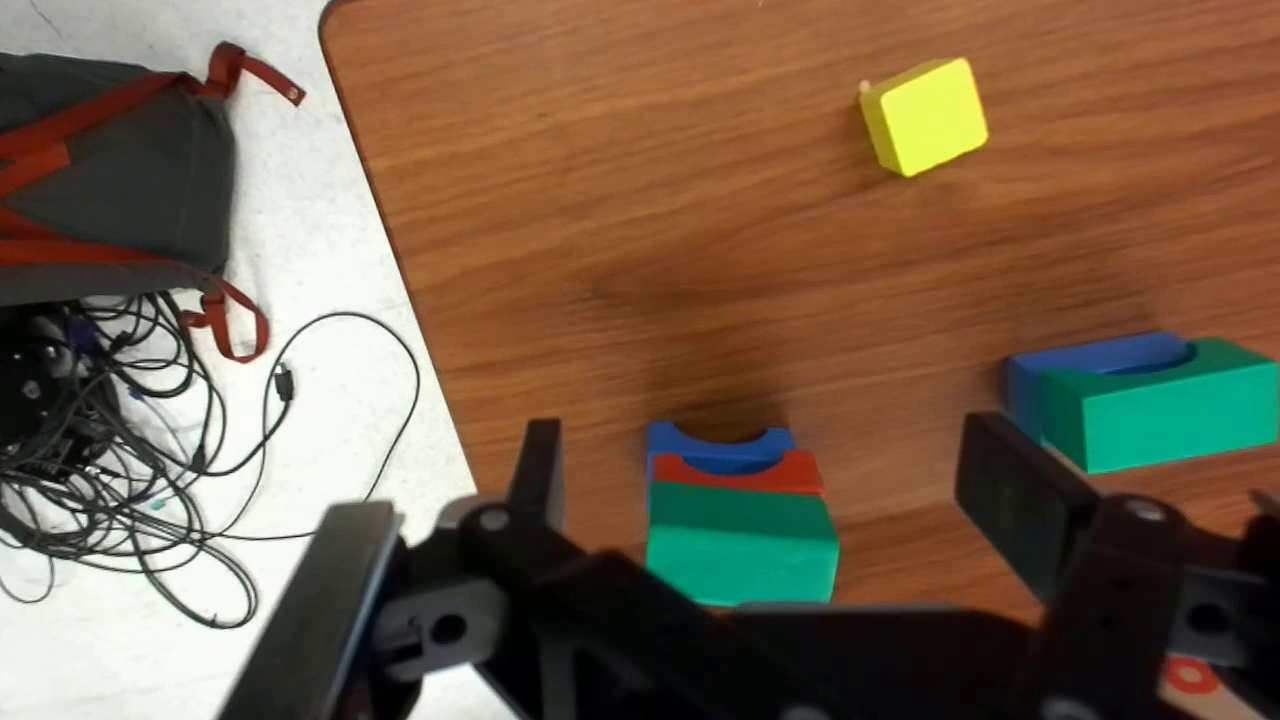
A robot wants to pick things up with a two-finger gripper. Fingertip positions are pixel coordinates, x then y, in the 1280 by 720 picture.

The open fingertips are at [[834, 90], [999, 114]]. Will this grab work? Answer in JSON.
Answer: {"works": true}

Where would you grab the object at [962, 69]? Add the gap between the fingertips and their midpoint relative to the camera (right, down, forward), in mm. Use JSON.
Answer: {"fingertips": [[842, 147], [985, 84]], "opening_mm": 53, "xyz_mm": [98, -89, 266]}

